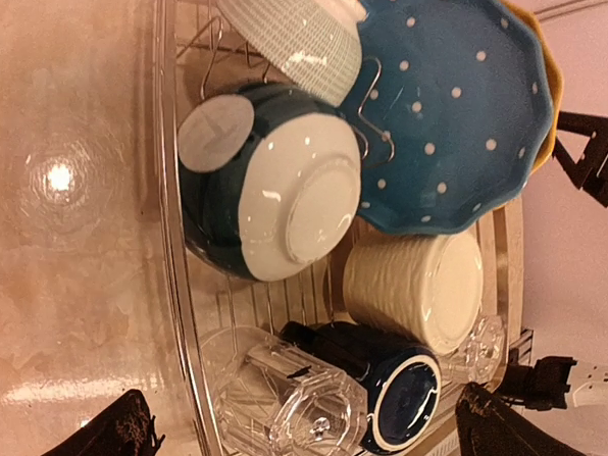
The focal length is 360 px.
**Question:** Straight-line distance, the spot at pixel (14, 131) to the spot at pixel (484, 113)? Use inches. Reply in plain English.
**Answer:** Straight-line distance, the spot at pixel (14, 131) to the spot at pixel (484, 113): 11.7 inches.

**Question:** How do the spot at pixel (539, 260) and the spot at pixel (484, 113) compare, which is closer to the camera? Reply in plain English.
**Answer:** Looking at the spot at pixel (539, 260) and the spot at pixel (484, 113), the camera sits closer to the spot at pixel (484, 113).

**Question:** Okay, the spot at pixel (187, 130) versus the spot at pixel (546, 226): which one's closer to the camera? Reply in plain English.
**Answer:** Between the spot at pixel (187, 130) and the spot at pixel (546, 226), the one closer to the camera is the spot at pixel (187, 130).

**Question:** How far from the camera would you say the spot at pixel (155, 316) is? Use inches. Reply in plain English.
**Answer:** The spot at pixel (155, 316) is at a depth of 8.9 inches.

